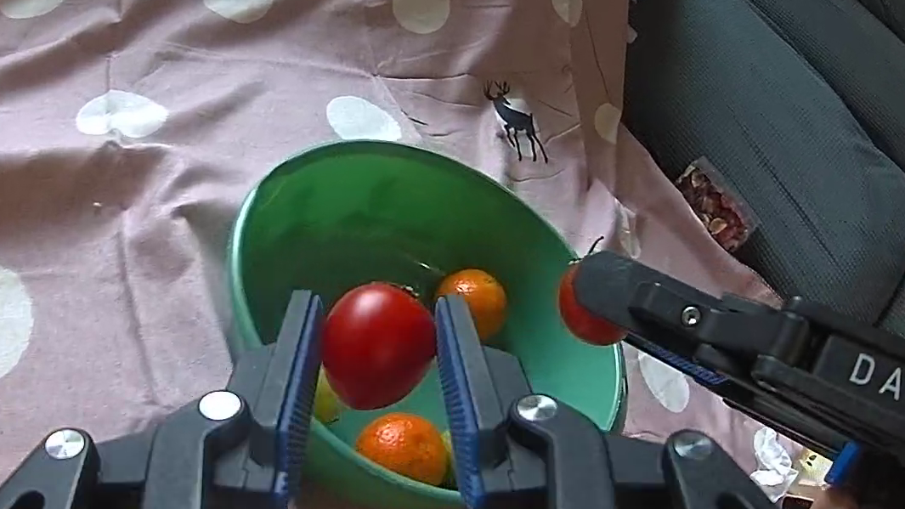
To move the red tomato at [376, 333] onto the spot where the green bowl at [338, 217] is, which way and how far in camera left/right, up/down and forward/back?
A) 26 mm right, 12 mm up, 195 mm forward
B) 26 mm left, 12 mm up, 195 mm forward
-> B) 26 mm left, 12 mm up, 195 mm forward
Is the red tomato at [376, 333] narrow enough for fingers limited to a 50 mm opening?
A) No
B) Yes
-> B) Yes
